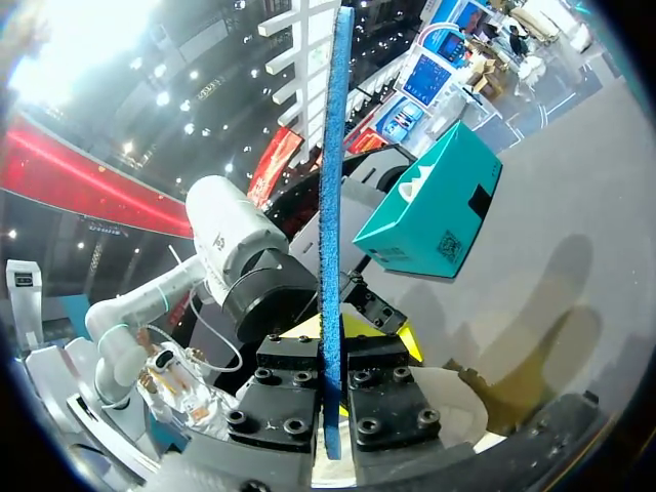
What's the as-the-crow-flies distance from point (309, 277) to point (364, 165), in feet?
9.1 ft.
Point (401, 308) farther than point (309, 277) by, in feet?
0.7 ft.
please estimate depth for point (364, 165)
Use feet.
9.0 ft.
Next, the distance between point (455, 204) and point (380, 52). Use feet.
28.6 ft.
